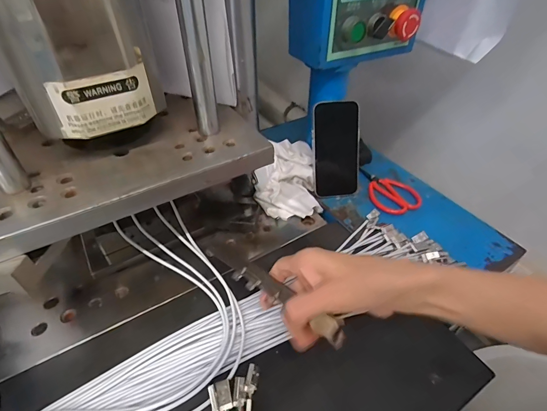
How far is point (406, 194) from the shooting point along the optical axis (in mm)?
535

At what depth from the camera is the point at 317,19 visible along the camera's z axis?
415mm

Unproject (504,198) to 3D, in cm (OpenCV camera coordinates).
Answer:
(58.0, -1.8, 82.3)

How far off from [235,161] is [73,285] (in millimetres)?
267

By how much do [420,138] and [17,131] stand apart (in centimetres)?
95.6

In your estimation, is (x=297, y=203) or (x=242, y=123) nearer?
(x=242, y=123)

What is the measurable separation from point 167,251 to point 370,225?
284 mm

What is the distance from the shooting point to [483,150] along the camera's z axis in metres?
0.794

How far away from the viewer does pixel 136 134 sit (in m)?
0.366

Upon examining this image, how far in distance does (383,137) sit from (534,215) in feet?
1.581

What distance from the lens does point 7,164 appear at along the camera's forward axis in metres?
0.282

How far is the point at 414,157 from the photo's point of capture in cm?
103.8

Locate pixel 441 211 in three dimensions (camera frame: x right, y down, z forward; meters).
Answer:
(0.259, 0.009, 0.505)

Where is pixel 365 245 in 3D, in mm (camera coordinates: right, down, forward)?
(127, 55, 454)

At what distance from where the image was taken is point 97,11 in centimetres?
25.7

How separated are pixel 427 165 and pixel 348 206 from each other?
0.629 m

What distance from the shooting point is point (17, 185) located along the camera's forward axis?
0.291 meters

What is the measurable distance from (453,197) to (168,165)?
91.5cm

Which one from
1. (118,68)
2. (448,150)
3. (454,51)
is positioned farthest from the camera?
(448,150)

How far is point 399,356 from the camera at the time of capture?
0.352 m

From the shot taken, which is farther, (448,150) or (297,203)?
(448,150)

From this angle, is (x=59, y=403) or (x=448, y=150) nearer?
(x=59, y=403)

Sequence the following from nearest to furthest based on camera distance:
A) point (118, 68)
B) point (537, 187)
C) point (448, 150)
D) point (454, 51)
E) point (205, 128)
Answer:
point (118, 68)
point (205, 128)
point (454, 51)
point (537, 187)
point (448, 150)
